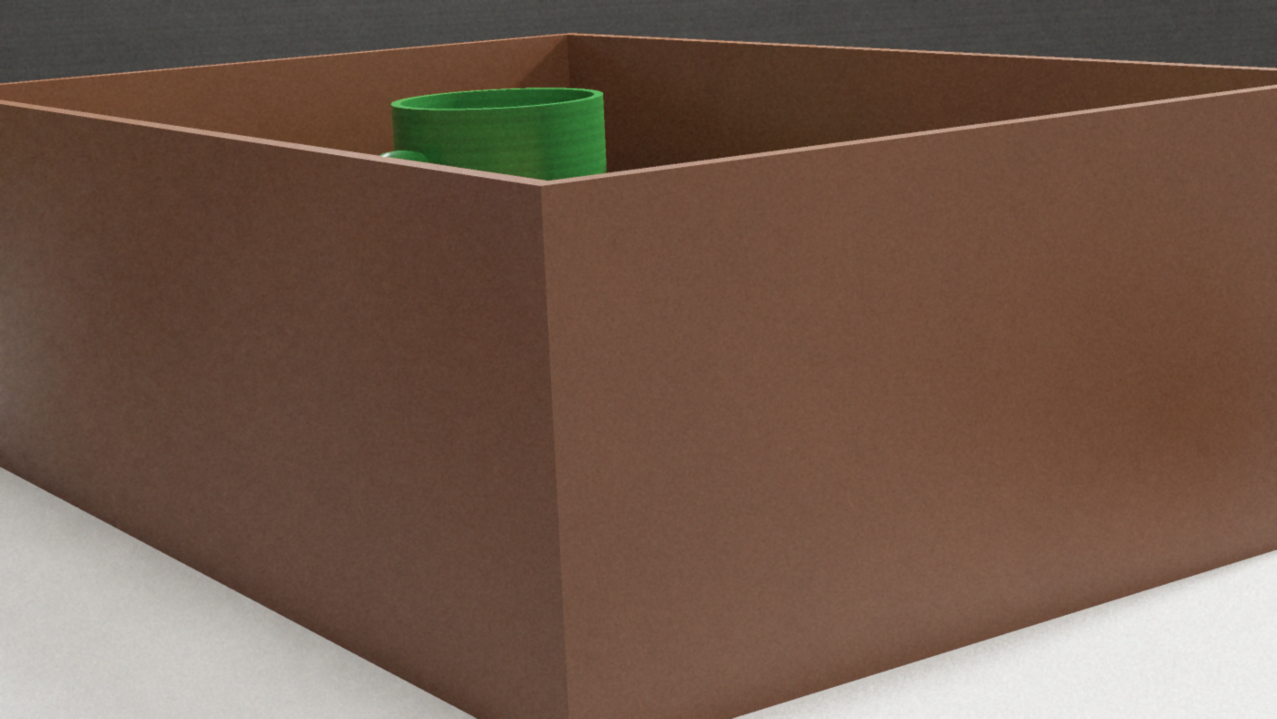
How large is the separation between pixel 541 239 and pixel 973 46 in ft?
2.594

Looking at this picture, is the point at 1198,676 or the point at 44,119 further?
the point at 44,119

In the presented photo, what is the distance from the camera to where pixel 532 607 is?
0.459 m

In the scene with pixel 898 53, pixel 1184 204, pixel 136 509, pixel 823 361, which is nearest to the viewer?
pixel 823 361

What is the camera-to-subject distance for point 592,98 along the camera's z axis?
75.5 centimetres

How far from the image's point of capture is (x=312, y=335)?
523 millimetres

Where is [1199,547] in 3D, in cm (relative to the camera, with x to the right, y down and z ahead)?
(14.1, 4.7, 56.1)

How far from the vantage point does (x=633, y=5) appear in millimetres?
1152

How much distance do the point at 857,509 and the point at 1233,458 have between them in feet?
0.411

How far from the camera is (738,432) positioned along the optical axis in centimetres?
46.9

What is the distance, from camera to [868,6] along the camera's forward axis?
117.2 centimetres

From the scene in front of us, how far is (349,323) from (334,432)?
1.18 inches

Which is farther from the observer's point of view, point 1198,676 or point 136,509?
point 136,509

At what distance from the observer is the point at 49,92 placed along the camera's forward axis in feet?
2.484

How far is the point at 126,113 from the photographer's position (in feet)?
2.540

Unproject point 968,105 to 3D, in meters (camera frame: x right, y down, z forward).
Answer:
(0.103, -0.079, 0.697)

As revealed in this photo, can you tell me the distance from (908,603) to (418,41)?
69.1 cm

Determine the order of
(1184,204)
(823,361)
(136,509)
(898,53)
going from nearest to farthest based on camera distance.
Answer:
(823,361), (1184,204), (136,509), (898,53)

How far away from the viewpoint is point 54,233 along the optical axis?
652mm

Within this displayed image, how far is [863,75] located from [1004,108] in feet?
0.216

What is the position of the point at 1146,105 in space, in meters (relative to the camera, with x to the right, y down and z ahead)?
(0.120, -0.060, 0.526)

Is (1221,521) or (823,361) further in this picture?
(1221,521)

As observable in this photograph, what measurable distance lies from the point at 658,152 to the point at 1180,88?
0.840 feet
